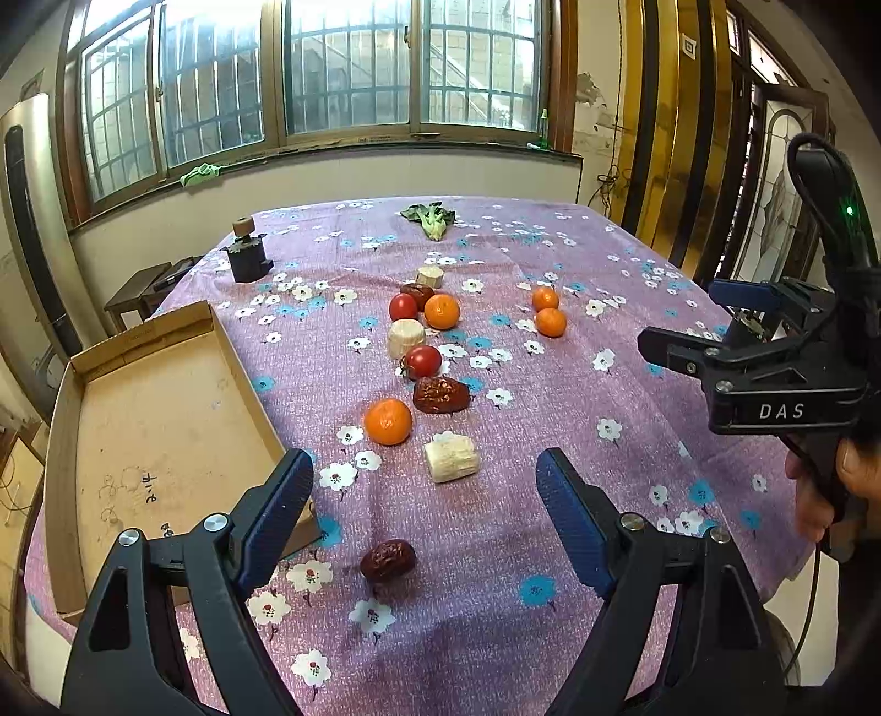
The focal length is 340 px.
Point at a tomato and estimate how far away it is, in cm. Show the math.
Location: (423, 361)
Edge pixels: (401, 366), (441, 357)
Size in the image = √((441 − 401)² + (366 − 357)²) = 41 px
Actual size ≈ 3.5 cm
Depth = focal length × actual size ÷ size in the image = 340 × 3.5 ÷ 41 = 29.0 cm
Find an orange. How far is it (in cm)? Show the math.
Location: (386, 418)
Edge pixels: (363, 422), (412, 422)
Size in the image = 412 − 363 = 49 px
Actual size ≈ 3.4 cm
Depth = focal length × actual size ÷ size in the image = 340 × 3.4 ÷ 49 = 23.6 cm
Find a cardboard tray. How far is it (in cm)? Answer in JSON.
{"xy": [160, 433], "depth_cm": 22.2}
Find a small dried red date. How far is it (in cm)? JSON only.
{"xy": [390, 560], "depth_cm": 16.2}
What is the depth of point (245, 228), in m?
0.420
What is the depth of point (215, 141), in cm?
119.4
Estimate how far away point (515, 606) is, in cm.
14.7
